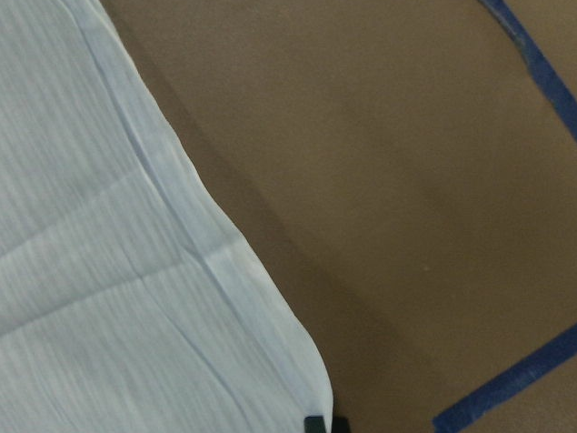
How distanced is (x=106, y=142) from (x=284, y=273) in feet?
0.32

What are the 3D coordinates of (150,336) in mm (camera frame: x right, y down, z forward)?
(-58, 50, 177)

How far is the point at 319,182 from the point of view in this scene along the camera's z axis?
18.0 cm

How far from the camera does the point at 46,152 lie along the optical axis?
7.19 inches

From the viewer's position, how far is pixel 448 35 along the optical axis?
183 millimetres

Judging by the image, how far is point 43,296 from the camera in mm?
176

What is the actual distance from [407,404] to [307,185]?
0.10m

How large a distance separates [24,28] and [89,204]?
8.5 cm

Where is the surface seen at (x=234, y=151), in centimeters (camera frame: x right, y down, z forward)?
(-2.3, -2.8, 18.2)

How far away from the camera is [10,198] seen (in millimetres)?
177

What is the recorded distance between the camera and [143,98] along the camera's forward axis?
18.4 cm

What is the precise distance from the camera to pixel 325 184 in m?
0.18

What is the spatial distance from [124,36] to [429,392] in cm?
20.2

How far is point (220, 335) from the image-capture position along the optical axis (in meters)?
0.18

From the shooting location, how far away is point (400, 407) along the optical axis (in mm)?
172

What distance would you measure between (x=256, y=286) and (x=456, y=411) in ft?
0.32

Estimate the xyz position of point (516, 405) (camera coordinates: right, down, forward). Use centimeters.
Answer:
(9.3, 7.7, 17.1)

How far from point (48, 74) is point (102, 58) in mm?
24
